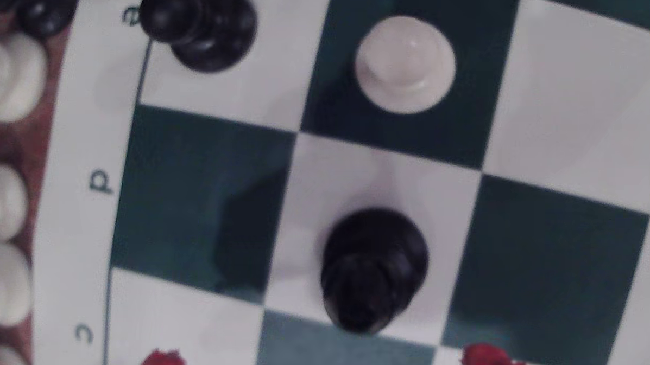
Prompt: How far does the spot at (247, 142) sit from the spot at (298, 268), in cm?
Response: 3 centimetres.

Prompt: Find the distance between the spot at (460, 188) and the camera. Give it in cm.
Response: 13 centimetres.

Prompt: What's the range from the camera to the spot at (70, 81), in cm?
Response: 14 centimetres.

Prompt: Is the spot at (271, 11) at less than 7 centimetres from the camera?
Response: No.

Prompt: What distance separates the spot at (113, 327) from the camera, in cm?
Response: 14 centimetres.

Prompt: Estimate how far from the lens the spot at (611, 198) is. Give it in cm.
Response: 13 centimetres.

Prompt: How far into the scene is the spot at (298, 268), counting from the camera, in cm?
Response: 14 centimetres.

